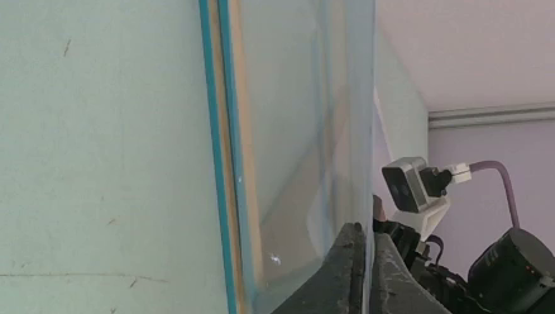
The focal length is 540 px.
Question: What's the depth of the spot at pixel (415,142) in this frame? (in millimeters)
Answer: 925

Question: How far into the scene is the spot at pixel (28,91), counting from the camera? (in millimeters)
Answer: 267

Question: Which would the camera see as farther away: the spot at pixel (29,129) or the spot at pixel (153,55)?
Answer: spot at pixel (153,55)

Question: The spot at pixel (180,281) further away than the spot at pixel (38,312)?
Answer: Yep.

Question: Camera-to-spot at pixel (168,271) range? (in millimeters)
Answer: 340

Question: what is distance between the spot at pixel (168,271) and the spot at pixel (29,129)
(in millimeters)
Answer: 118

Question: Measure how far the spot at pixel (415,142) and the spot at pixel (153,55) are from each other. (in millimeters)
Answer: 662

